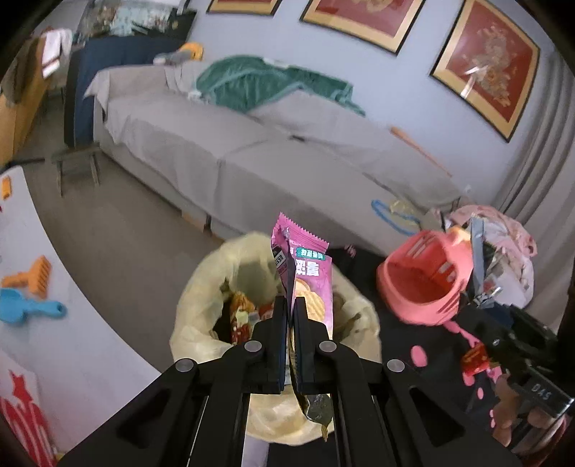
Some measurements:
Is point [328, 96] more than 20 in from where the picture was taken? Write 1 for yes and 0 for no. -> 1
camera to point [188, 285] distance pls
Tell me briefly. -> Roughly 8.7 in from the viewpoint.
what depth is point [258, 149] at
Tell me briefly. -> Close to 33.2 in.
